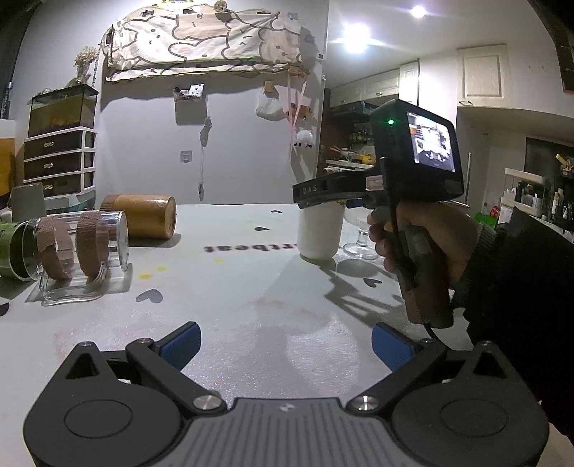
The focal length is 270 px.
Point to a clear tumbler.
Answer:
[81,247]

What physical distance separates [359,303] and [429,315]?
9.2 centimetres

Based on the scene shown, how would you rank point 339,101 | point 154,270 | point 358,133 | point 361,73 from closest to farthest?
point 154,270, point 361,73, point 339,101, point 358,133

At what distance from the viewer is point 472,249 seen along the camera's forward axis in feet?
0.527

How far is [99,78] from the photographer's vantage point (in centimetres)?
81.4

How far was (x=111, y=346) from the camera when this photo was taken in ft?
0.546

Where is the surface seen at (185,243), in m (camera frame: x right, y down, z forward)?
(-0.157, -0.029, 0.396)

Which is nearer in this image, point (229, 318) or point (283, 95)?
point (229, 318)

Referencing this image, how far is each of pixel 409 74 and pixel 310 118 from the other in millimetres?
1422

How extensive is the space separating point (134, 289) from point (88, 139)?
3.504ft

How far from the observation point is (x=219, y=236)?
17.21 inches

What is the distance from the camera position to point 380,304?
0.268 metres

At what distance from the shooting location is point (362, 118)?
2.926 metres

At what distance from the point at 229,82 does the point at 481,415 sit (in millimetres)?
1381

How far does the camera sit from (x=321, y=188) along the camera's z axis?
0.779ft

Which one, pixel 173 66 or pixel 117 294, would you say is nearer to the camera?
pixel 117 294

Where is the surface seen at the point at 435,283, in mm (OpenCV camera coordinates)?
(112, 16, 179)

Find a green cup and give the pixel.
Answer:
(14,247)

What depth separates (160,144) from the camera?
106.9 cm
